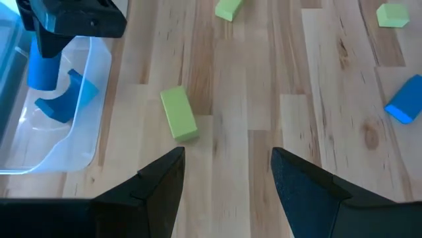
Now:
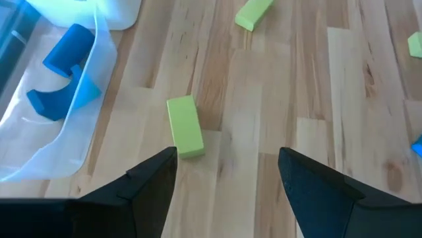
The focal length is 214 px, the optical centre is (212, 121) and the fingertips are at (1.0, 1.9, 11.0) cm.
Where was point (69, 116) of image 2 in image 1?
[76, 115]
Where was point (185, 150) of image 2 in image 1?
[180, 134]
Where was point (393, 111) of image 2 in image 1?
[367, 78]
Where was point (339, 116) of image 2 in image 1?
[318, 89]
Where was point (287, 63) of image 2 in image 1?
[267, 46]
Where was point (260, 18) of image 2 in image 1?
[238, 8]
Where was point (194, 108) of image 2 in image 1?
[186, 97]
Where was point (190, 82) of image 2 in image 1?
[180, 75]
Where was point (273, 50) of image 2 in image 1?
[253, 36]
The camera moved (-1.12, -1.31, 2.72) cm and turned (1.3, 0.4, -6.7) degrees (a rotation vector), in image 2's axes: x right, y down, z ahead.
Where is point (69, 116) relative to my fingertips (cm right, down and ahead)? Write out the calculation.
In image 1: (76, 115)
Lens distortion: small
With the camera's turn undone = (76, 115) rotated by (-1.3, -0.4, 6.7) degrees = (75, 104)
Parallax in y = 104 - 116 = -12 px
Pixels from centre = 104 - 121 = -17 px
Depth = (focal length * move down - pixels from centre * move ahead) / parallax = (214 * (-1.31) - (-17) * 2.72) / (-12) = (-280.34 - (-46.24)) / (-12) = -234.1 / (-12) = 19.5 cm
Right of the camera ~ -13.2 cm
Down from the camera ~ -0.4 cm
Offset = (right, down, depth) - fingertips = (-13.2, -0.4, 19.5) - (1.0, 1.9, 11.0) = (-14.2, -2.3, 8.5) cm
Is that point where the fingertips would close? no
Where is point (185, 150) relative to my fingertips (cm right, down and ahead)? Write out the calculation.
In image 1: (180, 134)
Lens distortion: small
With the camera's turn undone = (180, 134) rotated by (-1.3, -0.4, 6.7) degrees = (177, 135)
Parallax in y = 135 - 150 = -15 px
Pixels from centre = 135 - 121 = 14 px
Depth = (focal length * move down - pixels from centre * move ahead) / parallax = (214 * (-1.31) - 14 * 2.72) / (-15) = (-280.34 - 38.08) / (-15) = -318.42 / (-15) = 21.2 cm
Right of the camera = (x - centre x) * depth / focal length = (185 - 212) * 21.2 / 214 = -2.7 cm
Down from the camera = (y - centre y) * depth / focal length = (150 - 121) * 21.2 / 214 = 2.9 cm
Offset = (right, down, depth) - fingertips = (-2.7, 2.9, 21.2) - (1.0, 1.9, 11.0) = (-3.7, 1.0, 10.2) cm
Is that point where the fingertips would close? no
